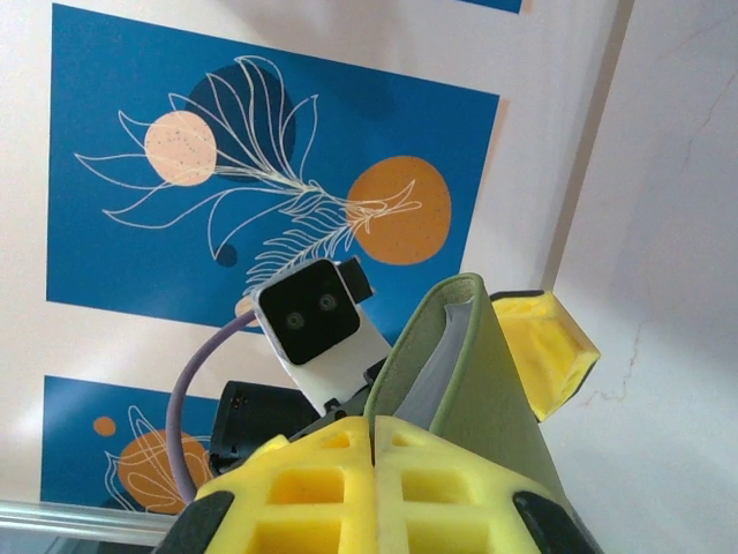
How far back from the lens is point column 72, row 65? Measure in meters.
About 0.597 m.
Find the distance between point column 225, row 352 and the camera. Measure in meters.
About 0.706 m.
If I'm looking through this camera, how far away is point column 421, row 214? Measure in meters.
About 0.677 m.
Of point column 736, row 311 and point column 381, row 179, which has the smaller depth?
Point column 736, row 311.
